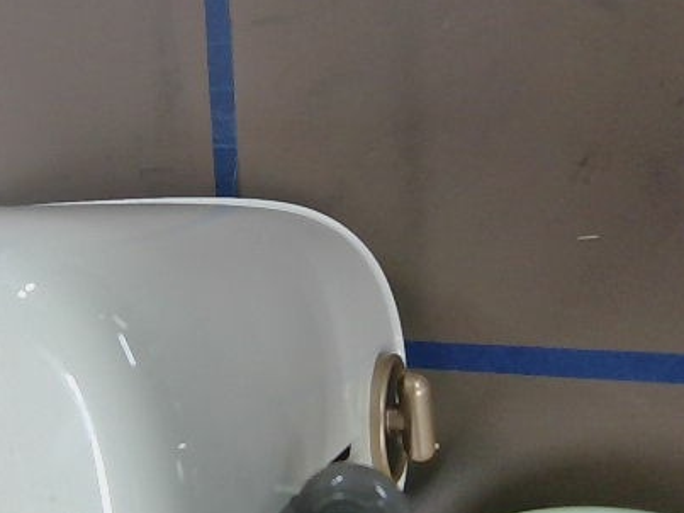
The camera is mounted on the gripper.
**Question:** Guess how far the surface at [296, 175] is from the lens.
A) 9.7 centimetres
B) 28.6 centimetres
C) 16.7 centimetres
**Answer:** B

**Question:** how far the surface at [296, 175] from the surface at [277, 296]
A) 10.4 centimetres
B) 20.0 centimetres
**Answer:** A

**Question:** What's the depth to the surface at [443, 116]?
A) 26.9 centimetres
B) 55.3 centimetres
**Answer:** A

**Question:** Which is nearer to us in this shot, the surface at [68, 291] or the surface at [627, 131]?
A) the surface at [68, 291]
B) the surface at [627, 131]
**Answer:** A

